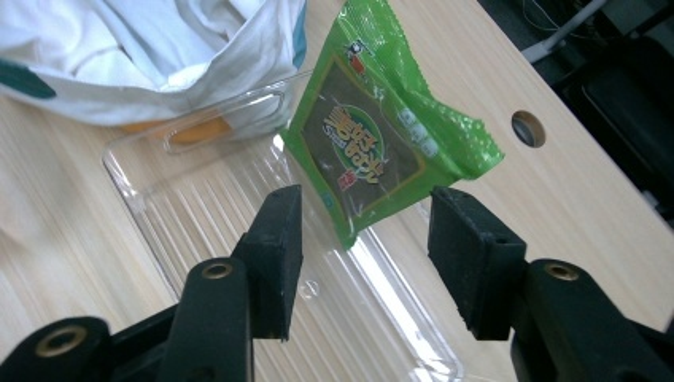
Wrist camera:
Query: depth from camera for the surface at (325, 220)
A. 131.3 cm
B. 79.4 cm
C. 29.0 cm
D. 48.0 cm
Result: C
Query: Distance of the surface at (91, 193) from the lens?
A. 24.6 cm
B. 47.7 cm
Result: A
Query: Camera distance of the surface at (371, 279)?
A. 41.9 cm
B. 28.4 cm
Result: B
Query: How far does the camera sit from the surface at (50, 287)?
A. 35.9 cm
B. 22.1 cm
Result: B
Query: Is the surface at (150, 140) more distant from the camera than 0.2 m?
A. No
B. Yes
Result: B
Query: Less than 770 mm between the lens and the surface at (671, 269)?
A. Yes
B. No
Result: A
